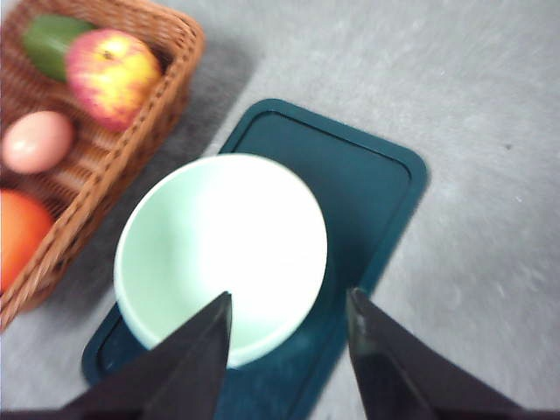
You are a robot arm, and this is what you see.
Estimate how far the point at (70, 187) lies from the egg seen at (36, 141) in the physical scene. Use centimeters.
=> 4.6 cm
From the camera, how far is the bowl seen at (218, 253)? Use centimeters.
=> 29.2 cm
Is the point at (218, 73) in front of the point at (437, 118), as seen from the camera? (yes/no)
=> no
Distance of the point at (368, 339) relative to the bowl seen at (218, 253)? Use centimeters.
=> 20.7 cm
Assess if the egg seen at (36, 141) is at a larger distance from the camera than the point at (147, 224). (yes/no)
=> yes
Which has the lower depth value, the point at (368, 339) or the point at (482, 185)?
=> the point at (368, 339)
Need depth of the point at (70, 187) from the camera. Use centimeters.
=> 34.2 cm
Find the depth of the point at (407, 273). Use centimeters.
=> 28.2 cm
